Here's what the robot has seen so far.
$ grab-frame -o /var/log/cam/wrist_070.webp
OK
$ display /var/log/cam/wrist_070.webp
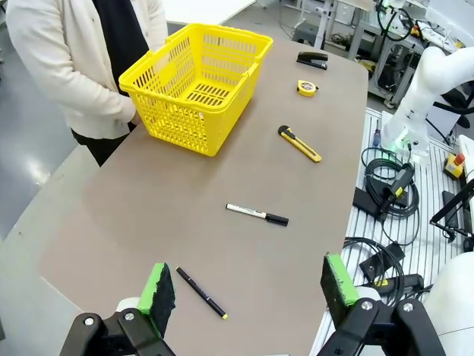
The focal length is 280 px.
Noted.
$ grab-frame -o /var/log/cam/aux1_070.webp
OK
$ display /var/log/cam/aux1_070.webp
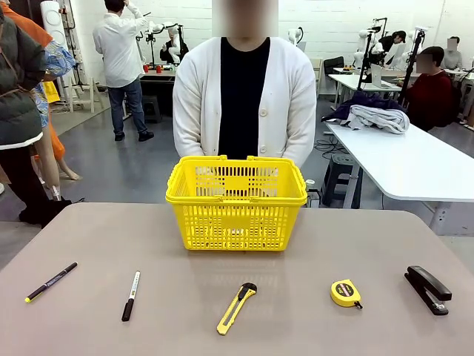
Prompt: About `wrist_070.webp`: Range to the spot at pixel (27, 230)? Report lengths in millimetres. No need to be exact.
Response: 1418

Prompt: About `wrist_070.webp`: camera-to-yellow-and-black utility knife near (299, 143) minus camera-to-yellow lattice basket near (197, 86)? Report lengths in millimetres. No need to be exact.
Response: -117

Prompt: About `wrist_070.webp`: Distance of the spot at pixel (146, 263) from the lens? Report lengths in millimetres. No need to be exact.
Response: 504

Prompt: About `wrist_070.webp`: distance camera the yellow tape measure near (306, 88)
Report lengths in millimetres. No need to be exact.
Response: 841

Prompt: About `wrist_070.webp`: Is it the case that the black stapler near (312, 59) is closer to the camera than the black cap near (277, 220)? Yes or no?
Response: No

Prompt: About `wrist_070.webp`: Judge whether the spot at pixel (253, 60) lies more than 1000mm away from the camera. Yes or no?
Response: No

